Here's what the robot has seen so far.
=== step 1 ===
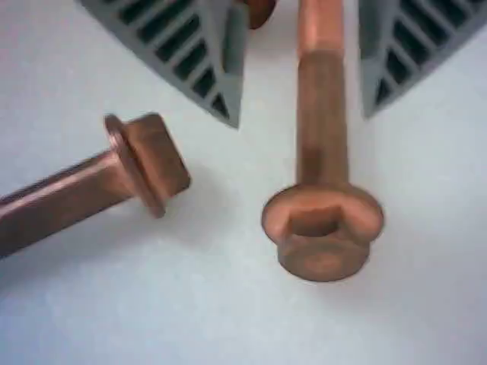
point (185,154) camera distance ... 16.6 centimetres
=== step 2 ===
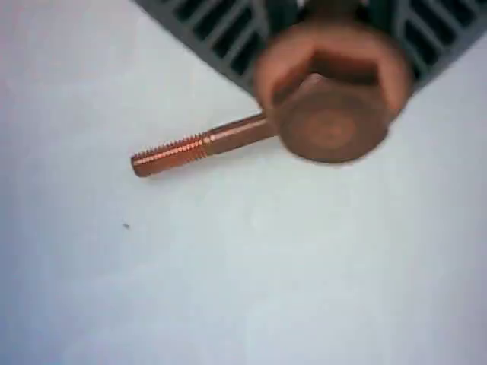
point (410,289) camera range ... 28.0 centimetres
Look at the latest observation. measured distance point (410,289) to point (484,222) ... 8.0 centimetres
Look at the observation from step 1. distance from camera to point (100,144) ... 15.9 centimetres
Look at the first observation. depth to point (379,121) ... 16.8 centimetres
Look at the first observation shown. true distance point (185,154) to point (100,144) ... 3.9 centimetres
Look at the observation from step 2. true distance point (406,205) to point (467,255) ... 6.1 centimetres
